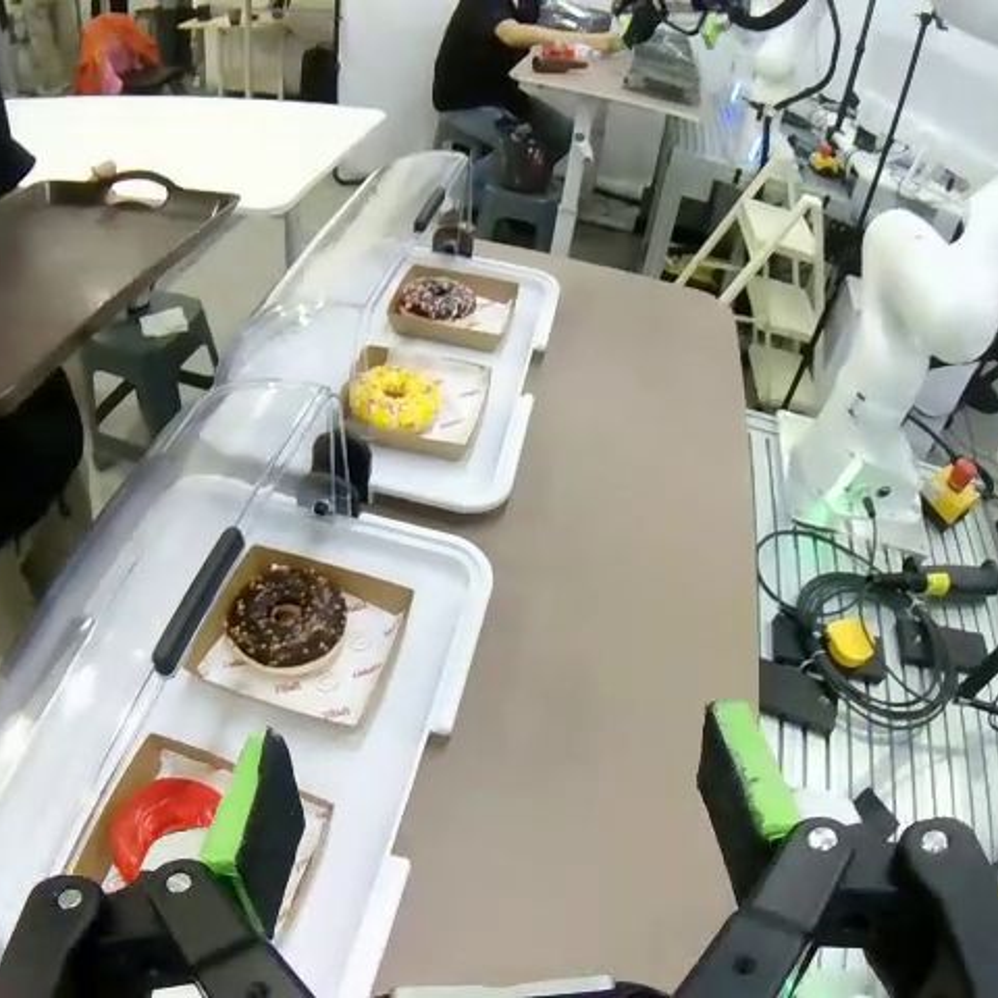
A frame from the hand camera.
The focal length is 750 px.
Q: Which is the closer of the two, the chocolate donut seen at x=287, y=618 or the red-glazed donut seen at x=171, y=805?
A: the red-glazed donut
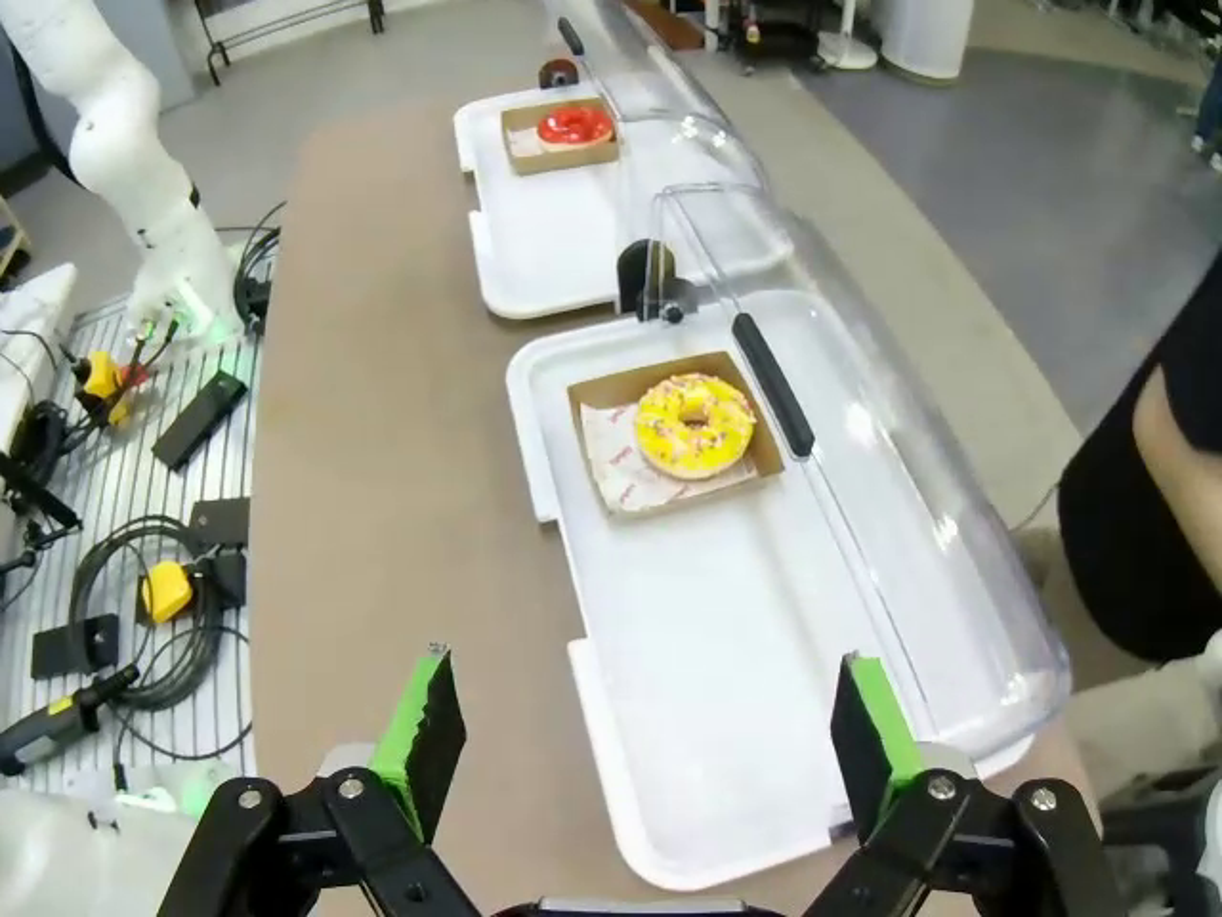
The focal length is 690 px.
Q: Which is the closer of the two, the yellow donut or the cardboard tray seen at x=516, y=119?
A: the yellow donut
